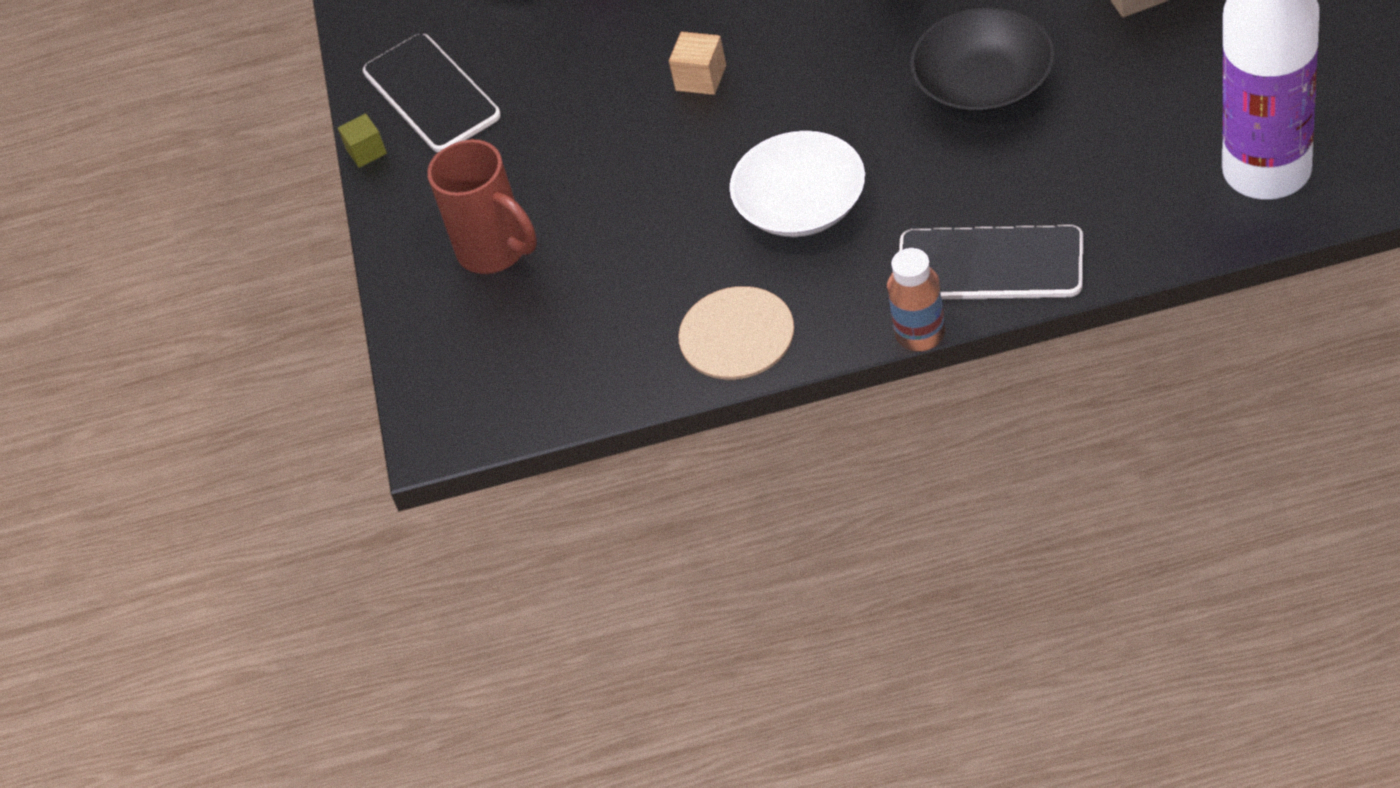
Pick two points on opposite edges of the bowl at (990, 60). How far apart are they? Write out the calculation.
Physical size ≈ 12.8 cm
Edges: (911, 60), (1052, 60)
Apparent size = 1052 − 911 = 141 px
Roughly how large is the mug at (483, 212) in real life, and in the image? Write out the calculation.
Physical size ≈ 12.1 cm
Edges: (457, 142), (504, 268)
Apparent size = √((504 − 457)² + (268 − 142)²) = 134 px
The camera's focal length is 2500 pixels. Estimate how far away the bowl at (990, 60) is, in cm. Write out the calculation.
Depth = focal length × physical size ÷ apparent size = 2500 × 12.8 ÷ 141 = 227.0 cm
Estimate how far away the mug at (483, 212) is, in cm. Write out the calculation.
Depth = focal length × physical size ÷ apparent size = 2500 × 12.1 ÷ 134 = 225.7 cm
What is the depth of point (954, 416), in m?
2.921
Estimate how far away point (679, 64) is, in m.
2.329
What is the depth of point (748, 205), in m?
2.231
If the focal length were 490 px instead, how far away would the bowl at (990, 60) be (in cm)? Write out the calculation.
Depth = focal length × physical size ÷ apparent size = 490 × 12.8 ÷ 141 = 44.5 cm
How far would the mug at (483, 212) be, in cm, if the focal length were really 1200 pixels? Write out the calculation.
Depth = focal length × physical size ÷ apparent size = 1200 × 12.1 ÷ 134 = 108.4 cm
